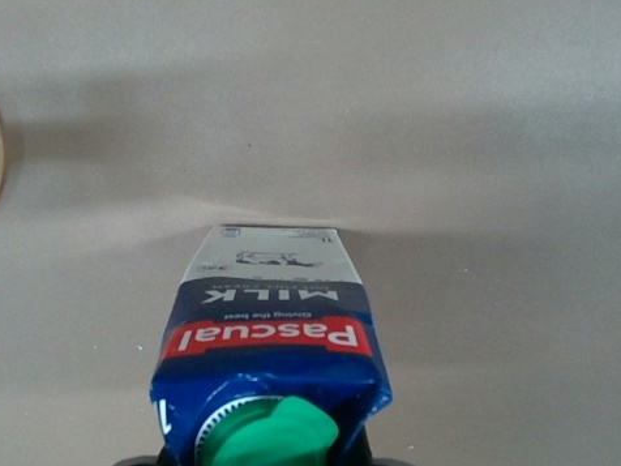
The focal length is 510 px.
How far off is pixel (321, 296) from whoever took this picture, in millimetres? 175 mm
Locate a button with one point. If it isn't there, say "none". none
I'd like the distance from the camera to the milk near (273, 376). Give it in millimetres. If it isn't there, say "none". 123 mm
